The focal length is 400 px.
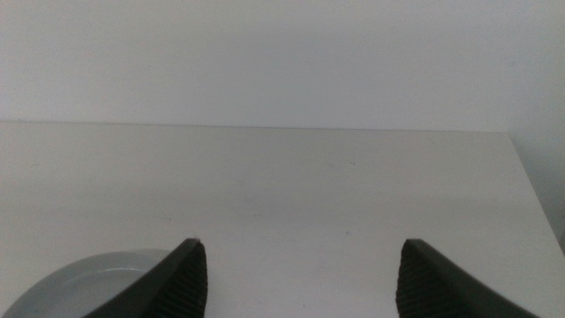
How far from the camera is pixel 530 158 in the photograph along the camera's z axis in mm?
622

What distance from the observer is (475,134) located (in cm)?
60.3

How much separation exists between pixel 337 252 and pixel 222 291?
134mm

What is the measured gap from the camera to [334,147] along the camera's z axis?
0.606 metres

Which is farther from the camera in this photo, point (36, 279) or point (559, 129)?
point (559, 129)

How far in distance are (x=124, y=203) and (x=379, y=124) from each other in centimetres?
39.5

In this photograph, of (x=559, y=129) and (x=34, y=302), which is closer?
(x=34, y=302)

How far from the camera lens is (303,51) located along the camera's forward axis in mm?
574

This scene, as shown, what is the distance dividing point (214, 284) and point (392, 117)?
0.369 m

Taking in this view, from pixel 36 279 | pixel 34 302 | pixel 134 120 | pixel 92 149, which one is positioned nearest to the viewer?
pixel 34 302

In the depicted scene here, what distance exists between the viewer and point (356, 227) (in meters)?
0.475

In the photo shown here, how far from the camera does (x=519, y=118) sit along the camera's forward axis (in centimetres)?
58.7

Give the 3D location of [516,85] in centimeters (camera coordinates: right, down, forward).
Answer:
(33.5, -10.6, 55.8)

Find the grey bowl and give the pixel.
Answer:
[88, 283]

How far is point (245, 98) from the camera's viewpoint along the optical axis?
63.3cm

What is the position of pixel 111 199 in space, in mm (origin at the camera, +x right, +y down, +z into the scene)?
(-227, 53, 553)

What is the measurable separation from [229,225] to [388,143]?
0.275 meters

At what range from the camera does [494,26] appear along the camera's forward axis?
1.705 feet
